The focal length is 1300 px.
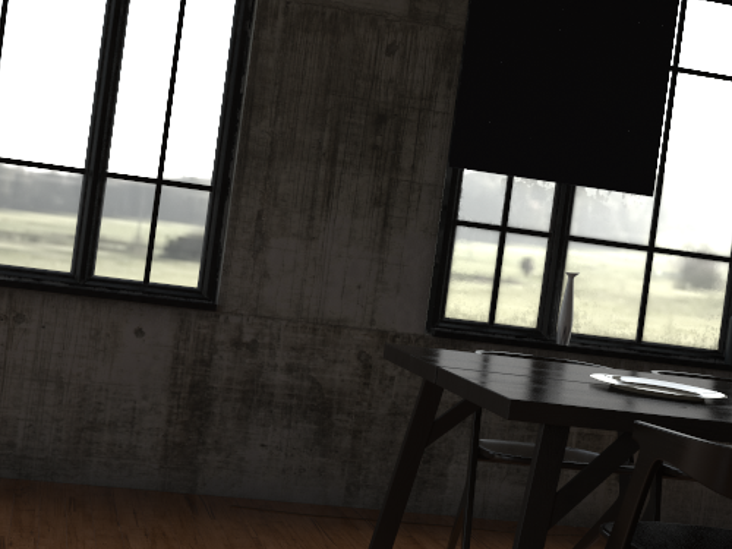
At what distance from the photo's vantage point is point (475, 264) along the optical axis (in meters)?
7.20

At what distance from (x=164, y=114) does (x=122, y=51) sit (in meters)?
0.39

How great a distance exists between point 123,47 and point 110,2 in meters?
0.24

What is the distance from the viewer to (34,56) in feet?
21.6

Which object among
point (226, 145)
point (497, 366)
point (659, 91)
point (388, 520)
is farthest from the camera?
point (659, 91)

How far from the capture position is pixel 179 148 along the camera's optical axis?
6777 millimetres

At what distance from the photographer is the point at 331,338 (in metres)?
6.93

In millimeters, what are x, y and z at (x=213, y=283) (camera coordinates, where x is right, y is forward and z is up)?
(-806, 6823, -45)

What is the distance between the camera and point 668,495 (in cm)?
744

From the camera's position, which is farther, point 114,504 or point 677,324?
point 677,324

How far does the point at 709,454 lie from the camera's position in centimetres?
386

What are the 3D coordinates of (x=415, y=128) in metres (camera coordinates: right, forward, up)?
(0.26, 6.97, 0.79)

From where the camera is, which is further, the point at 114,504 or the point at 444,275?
the point at 444,275

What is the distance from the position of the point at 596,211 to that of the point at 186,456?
265 cm

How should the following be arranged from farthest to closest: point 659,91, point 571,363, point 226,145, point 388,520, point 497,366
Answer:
point 659,91 > point 226,145 > point 571,363 > point 388,520 > point 497,366

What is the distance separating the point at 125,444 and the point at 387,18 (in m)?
2.63

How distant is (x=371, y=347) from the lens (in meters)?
6.98

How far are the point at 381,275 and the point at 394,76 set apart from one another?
1.07 metres

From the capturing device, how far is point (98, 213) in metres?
6.69

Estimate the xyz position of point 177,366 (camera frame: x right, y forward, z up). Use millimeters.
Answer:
(-978, 6741, -478)

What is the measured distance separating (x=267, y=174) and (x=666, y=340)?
252 cm

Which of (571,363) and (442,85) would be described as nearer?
(571,363)

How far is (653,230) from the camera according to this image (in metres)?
7.43
